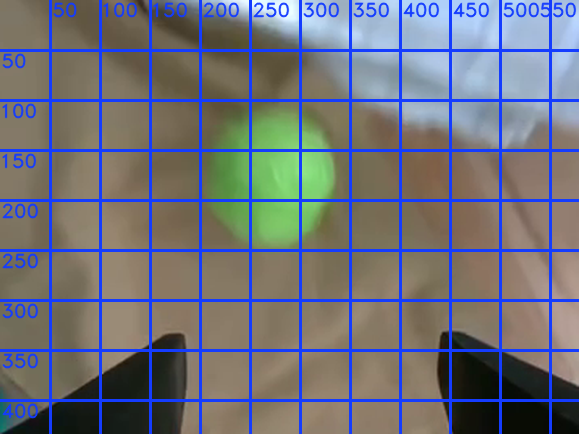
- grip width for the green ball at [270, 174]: 0.05 meters
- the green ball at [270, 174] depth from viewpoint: 0.19 meters
